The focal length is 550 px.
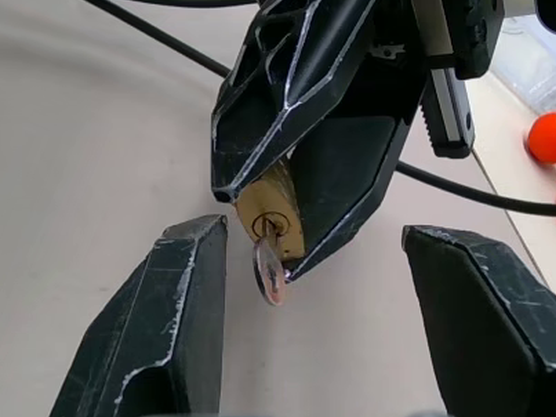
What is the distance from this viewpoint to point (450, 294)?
0.085 meters

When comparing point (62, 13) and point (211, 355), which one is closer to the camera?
point (211, 355)

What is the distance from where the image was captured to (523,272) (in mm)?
76

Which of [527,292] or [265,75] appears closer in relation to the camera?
[527,292]

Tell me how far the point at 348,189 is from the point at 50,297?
0.362ft

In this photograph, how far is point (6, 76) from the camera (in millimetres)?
221

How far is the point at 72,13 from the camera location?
0.255m

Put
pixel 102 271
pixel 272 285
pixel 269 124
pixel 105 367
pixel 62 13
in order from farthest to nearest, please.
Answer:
pixel 62 13 → pixel 102 271 → pixel 272 285 → pixel 269 124 → pixel 105 367

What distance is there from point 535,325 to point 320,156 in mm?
89

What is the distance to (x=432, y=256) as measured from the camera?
0.093 m

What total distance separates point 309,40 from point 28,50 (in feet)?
0.561

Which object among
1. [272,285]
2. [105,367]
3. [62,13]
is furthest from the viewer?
[62,13]

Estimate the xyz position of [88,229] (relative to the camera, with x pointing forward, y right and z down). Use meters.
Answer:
(0.204, -0.071, 0.008)

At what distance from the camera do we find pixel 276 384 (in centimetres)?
21.3

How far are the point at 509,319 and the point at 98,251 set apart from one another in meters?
0.164

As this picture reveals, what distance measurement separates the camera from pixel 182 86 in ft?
0.878

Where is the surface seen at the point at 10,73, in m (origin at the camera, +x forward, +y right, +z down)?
(0.222, -0.110, -0.055)

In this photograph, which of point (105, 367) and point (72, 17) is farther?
point (72, 17)

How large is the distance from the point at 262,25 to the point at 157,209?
116mm

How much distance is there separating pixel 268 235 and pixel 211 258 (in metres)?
0.035

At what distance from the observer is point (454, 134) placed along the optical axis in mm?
176

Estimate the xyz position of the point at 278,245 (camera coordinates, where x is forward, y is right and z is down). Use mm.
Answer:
(124, 0, 8)

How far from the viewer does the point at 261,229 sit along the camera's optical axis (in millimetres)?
122
